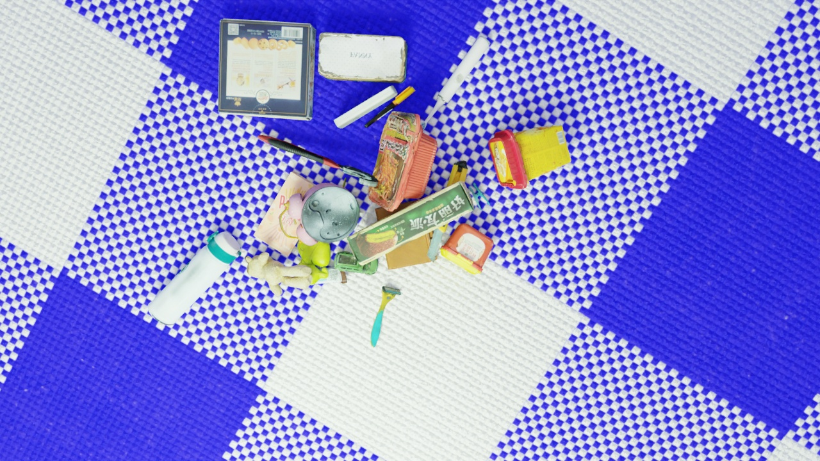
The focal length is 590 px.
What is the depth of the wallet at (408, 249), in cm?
120.2
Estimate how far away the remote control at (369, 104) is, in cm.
115.7
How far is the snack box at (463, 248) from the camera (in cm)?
117.7
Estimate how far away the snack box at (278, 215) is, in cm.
120.9
